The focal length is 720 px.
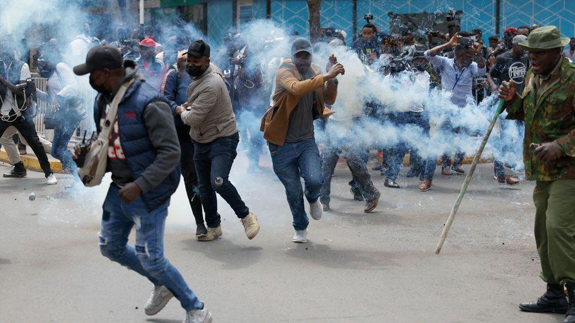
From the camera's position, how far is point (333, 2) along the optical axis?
55.9 ft

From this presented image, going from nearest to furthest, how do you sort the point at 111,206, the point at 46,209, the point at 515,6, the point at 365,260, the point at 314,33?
1. the point at 111,206
2. the point at 365,260
3. the point at 46,209
4. the point at 314,33
5. the point at 515,6

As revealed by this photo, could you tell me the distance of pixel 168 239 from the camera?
6.60 meters

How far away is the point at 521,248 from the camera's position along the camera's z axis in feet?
20.6

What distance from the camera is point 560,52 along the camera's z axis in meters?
4.64

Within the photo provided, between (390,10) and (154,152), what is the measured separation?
541 inches

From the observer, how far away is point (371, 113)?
934 centimetres

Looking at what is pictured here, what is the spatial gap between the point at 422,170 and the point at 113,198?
6317 millimetres

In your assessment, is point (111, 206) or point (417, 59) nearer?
point (111, 206)

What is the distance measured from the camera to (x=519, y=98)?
4.80 meters

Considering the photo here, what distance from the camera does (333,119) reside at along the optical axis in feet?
26.8

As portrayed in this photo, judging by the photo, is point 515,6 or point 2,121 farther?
point 515,6

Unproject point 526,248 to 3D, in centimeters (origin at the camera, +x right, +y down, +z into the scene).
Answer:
(210, 76, 630)

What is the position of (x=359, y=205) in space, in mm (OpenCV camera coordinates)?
(833, 507, 8367)

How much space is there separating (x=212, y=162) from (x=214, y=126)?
307mm

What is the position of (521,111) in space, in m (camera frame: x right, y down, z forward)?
(1.57, -0.34, 4.83)

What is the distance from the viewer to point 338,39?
29.5 feet

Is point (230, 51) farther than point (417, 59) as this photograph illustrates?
Yes

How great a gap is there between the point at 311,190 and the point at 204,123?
1.09m

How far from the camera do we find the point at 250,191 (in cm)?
914

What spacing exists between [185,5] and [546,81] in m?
14.9

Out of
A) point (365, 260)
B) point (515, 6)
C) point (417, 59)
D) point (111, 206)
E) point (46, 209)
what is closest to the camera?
point (111, 206)

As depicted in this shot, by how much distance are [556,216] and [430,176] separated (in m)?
5.05
